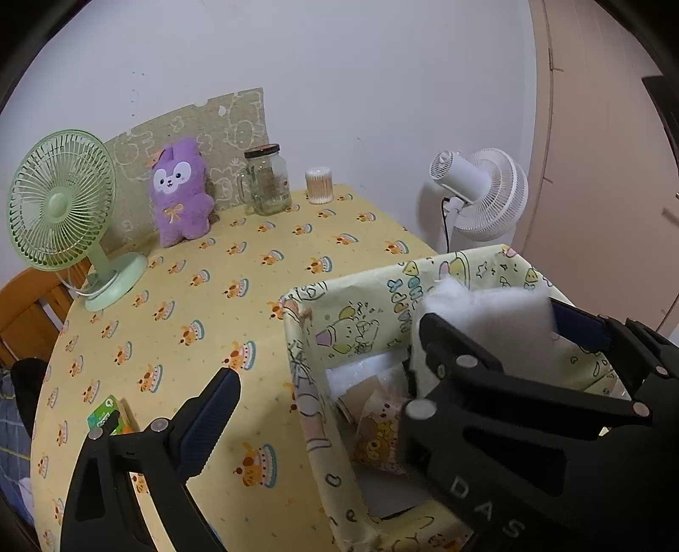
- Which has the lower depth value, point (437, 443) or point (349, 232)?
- point (437, 443)
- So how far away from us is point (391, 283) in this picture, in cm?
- 17.8 centimeters
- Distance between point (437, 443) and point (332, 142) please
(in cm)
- 66.5 centimeters
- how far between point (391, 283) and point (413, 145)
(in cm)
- 65.7 centimeters
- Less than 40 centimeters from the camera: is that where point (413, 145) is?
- no
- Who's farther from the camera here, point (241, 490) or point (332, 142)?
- point (332, 142)
